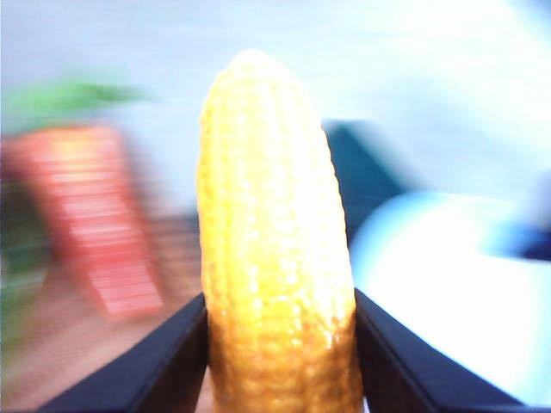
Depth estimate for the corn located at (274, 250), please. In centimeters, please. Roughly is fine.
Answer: 9 centimeters
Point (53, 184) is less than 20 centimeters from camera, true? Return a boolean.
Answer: false
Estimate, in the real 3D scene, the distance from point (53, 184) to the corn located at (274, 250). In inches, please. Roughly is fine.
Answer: 9 inches
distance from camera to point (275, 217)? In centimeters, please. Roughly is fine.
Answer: 9 centimeters
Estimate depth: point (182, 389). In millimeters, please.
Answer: 95 millimeters
